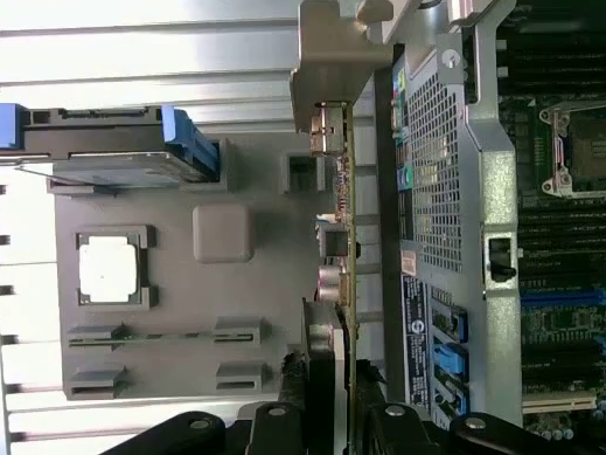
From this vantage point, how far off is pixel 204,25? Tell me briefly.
Looks like 36.9 centimetres.
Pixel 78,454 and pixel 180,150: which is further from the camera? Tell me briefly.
Looks like pixel 78,454.
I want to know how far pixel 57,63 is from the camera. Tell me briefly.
It's 36.8 centimetres away.
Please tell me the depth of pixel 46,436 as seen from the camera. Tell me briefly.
Somewhere near 37.2 centimetres.
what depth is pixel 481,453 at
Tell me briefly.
Maybe 9.3 centimetres.
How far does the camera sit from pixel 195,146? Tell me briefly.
Its depth is about 25.3 centimetres.
